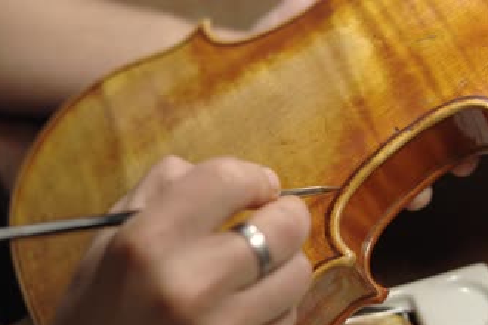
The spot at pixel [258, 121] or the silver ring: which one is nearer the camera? the silver ring
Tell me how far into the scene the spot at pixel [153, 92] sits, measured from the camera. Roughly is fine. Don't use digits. fifty-six centimetres
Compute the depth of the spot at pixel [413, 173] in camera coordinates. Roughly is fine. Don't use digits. fifty-one centimetres
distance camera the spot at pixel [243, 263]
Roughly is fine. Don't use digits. thirty-six centimetres
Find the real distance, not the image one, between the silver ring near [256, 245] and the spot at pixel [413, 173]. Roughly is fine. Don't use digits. sixteen centimetres
